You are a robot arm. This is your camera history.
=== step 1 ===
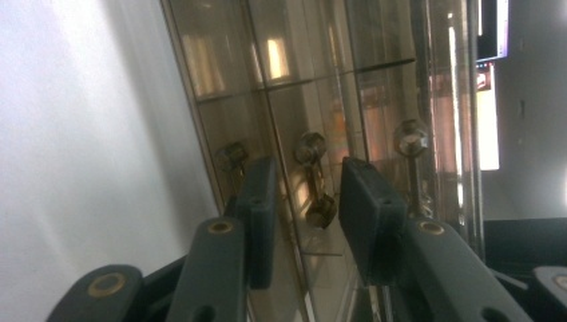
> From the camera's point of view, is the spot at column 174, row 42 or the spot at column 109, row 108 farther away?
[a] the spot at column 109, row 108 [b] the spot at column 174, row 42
[b] the spot at column 174, row 42
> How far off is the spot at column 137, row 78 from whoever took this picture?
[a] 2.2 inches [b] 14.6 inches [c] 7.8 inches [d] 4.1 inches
[d] 4.1 inches
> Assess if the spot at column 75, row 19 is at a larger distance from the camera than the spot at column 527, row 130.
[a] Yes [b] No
[b] No
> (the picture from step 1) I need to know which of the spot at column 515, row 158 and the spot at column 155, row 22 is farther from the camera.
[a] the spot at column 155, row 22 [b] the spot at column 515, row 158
[b] the spot at column 515, row 158
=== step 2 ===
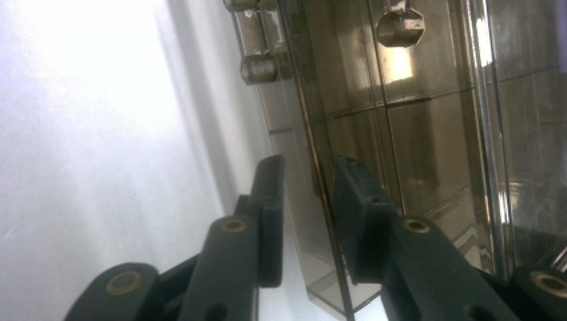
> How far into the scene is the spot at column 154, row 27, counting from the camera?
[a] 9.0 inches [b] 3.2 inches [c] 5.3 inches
[c] 5.3 inches
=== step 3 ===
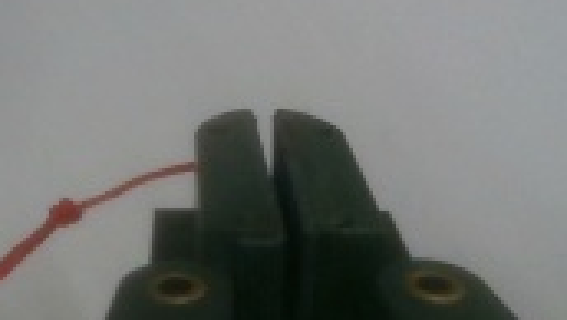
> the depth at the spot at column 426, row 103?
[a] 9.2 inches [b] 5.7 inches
[a] 9.2 inches
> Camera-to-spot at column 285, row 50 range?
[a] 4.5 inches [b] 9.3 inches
[b] 9.3 inches
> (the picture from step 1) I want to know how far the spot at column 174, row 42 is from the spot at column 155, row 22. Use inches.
0.4 inches
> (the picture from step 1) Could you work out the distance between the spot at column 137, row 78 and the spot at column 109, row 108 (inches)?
0.6 inches
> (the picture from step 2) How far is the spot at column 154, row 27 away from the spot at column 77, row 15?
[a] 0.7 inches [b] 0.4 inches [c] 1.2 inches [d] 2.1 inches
[c] 1.2 inches
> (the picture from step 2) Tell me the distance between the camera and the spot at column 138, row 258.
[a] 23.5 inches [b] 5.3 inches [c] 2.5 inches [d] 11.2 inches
[b] 5.3 inches
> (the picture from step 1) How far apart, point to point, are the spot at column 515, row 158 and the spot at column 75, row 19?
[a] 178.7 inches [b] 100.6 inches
[b] 100.6 inches
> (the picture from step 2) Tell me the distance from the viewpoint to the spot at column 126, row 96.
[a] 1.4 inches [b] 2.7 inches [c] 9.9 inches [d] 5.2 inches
[d] 5.2 inches
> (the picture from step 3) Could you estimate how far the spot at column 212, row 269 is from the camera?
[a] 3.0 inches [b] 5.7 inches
[a] 3.0 inches
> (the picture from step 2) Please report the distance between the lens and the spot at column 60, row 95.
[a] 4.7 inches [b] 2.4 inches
[a] 4.7 inches
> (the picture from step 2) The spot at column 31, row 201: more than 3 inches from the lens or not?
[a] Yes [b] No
[a] Yes
